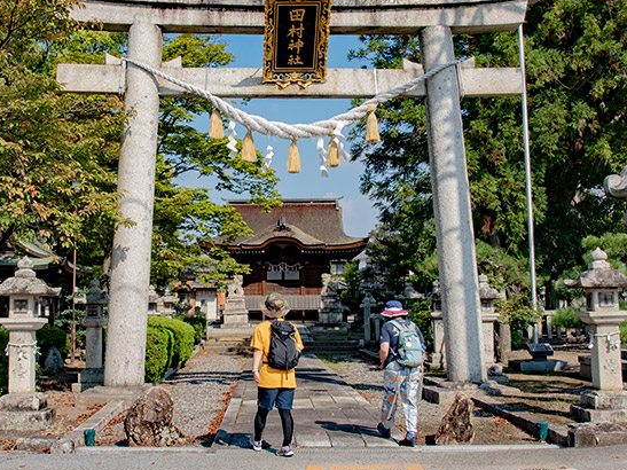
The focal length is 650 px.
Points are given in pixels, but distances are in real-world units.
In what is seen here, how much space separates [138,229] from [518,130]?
11.7m

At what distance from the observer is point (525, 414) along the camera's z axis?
26.5 ft

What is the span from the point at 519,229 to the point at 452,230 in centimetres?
806

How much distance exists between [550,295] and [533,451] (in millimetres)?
13735

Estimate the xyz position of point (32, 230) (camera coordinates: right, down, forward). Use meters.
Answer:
(-4.17, -0.06, 9.54)

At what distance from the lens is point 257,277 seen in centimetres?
3339

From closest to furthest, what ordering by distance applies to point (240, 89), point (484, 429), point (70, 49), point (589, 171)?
point (484, 429), point (240, 89), point (70, 49), point (589, 171)

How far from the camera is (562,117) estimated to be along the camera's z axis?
17583 millimetres

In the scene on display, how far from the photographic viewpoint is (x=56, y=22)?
28.8 ft

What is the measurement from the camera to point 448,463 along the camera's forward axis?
19.8ft

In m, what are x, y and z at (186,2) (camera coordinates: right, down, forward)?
(-1.99, -3.64, 9.96)

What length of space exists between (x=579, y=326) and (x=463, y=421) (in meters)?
6.40

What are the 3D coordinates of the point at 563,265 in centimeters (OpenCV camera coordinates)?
(758, 91, 1999)

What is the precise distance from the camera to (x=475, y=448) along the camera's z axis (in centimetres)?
656

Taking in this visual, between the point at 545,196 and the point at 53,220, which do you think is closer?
the point at 53,220

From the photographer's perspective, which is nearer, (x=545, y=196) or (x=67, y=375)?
(x=67, y=375)

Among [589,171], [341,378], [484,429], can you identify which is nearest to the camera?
[484,429]

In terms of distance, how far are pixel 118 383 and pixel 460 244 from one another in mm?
5523

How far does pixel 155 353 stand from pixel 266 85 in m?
5.13

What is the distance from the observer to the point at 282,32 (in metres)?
9.96

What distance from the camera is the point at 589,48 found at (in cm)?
1738

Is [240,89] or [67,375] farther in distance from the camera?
[67,375]

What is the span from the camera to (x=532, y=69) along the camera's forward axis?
1731 centimetres
